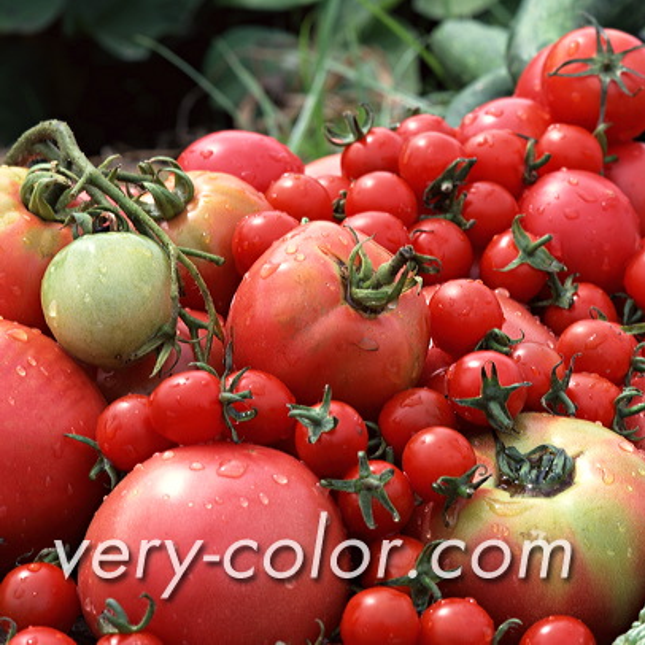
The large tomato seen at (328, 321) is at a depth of 26.8 inches.
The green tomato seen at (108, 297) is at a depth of 26.3 inches.
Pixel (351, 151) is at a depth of 31.6 inches.
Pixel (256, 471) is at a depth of 26.0 inches.
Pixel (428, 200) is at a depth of 31.0 inches.
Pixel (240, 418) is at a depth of 26.1 inches.
